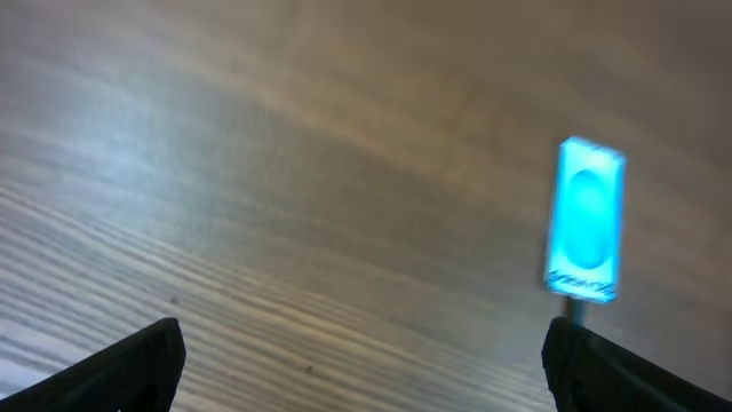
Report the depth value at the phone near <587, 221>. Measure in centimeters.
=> 33.9
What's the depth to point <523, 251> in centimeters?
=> 32.1
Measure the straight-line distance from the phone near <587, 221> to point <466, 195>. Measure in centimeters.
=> 12.3
